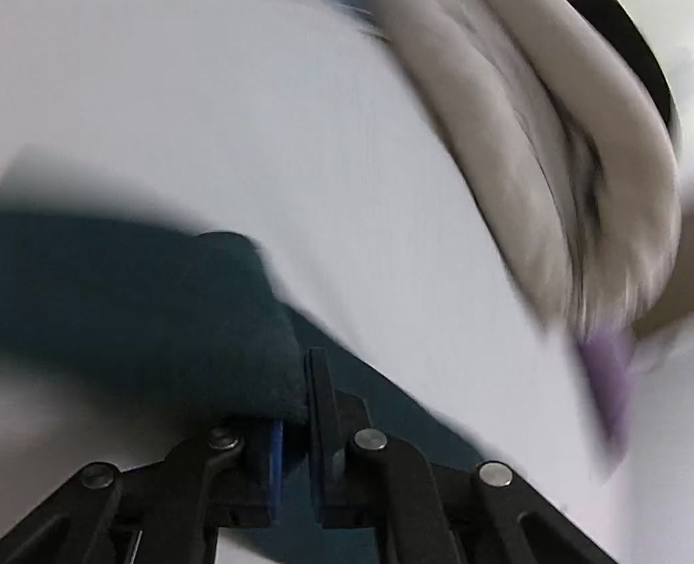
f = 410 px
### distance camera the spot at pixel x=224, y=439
8.0 cm

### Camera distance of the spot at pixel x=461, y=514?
6.8 cm

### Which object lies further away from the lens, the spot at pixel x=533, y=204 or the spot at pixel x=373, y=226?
the spot at pixel x=533, y=204

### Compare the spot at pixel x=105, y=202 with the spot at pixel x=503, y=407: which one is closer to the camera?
the spot at pixel x=105, y=202

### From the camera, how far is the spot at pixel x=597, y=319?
57.5 cm

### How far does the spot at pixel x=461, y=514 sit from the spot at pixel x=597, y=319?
63.9 cm

